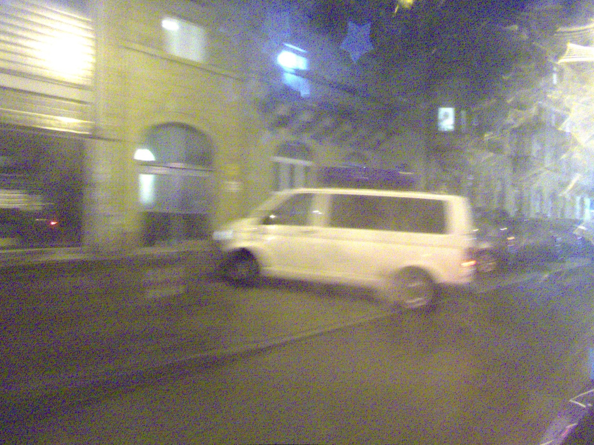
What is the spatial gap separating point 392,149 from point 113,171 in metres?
12.3

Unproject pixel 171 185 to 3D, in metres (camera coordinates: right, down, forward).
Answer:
(-3.71, -1.05, 10.77)

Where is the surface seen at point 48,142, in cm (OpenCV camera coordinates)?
(-609, -189, 881)

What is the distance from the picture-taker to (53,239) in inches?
352

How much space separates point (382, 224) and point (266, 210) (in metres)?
2.07

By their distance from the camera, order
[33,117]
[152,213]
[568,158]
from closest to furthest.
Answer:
[33,117], [152,213], [568,158]

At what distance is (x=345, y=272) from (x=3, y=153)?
9.54m

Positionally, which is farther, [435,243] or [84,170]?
[84,170]

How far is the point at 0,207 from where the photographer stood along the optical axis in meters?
8.14

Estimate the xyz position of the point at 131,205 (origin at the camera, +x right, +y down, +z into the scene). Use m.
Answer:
(-4.45, -0.43, 9.75)

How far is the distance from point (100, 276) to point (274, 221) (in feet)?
11.4

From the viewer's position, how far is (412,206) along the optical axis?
621 cm

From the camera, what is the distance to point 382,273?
6206 mm

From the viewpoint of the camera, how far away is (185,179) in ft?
36.4

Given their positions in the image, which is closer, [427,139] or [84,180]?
[84,180]

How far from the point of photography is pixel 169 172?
35.1 ft

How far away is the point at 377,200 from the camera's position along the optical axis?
6369 mm

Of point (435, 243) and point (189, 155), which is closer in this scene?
point (435, 243)

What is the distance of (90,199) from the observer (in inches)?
361

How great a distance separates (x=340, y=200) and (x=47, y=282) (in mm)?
5352

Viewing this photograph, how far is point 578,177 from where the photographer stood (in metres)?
36.9

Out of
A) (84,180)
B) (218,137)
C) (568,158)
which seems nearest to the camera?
(84,180)

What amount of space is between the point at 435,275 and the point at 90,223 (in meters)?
8.20
